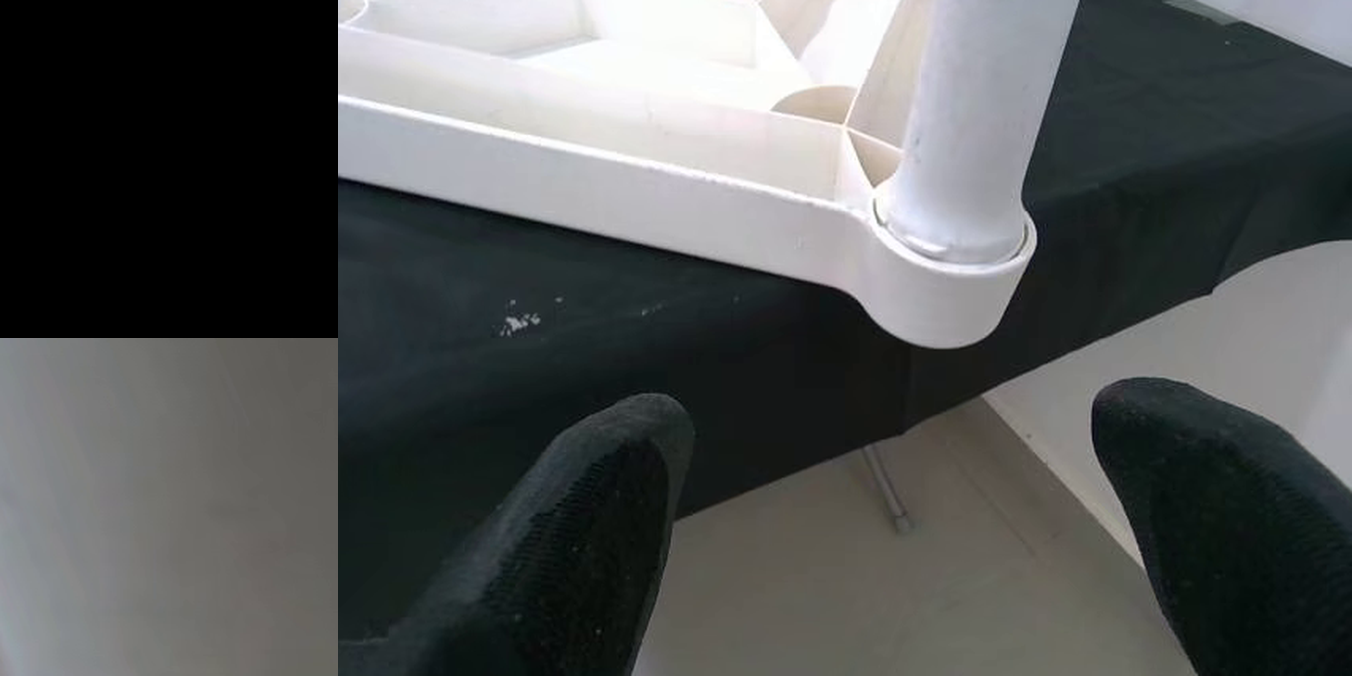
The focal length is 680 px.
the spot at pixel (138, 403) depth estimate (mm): 51
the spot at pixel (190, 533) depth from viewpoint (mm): 53
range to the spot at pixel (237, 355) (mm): 48
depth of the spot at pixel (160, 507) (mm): 53
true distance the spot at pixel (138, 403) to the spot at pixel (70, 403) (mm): 7
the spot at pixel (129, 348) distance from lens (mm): 51
